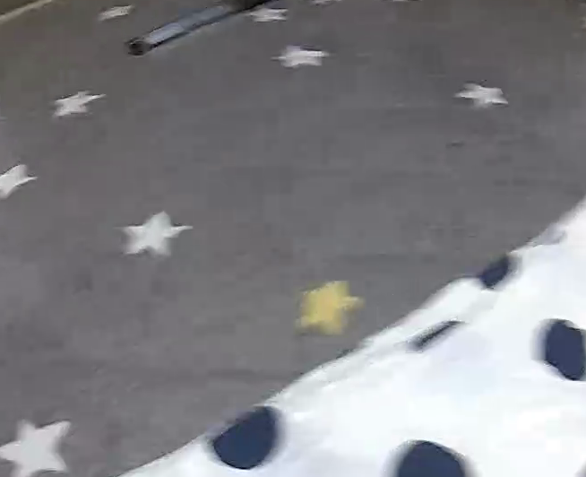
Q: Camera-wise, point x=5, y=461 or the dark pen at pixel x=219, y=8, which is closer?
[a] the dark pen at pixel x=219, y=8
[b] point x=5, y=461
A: [b]
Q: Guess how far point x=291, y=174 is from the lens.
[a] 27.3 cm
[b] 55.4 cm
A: [a]
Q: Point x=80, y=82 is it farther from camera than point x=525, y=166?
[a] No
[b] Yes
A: [b]
